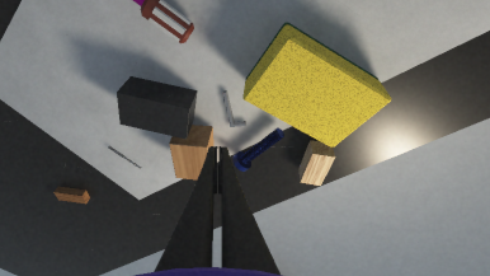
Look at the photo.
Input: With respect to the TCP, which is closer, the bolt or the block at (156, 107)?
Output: The block.
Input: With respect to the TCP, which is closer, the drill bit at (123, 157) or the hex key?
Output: The hex key.
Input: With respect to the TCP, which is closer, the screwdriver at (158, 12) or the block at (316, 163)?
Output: The screwdriver.
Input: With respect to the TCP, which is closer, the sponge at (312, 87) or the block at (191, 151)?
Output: The sponge.
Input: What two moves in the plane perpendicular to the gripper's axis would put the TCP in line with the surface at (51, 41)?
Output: 16.9 centimeters left, then 3.8 centimeters up.
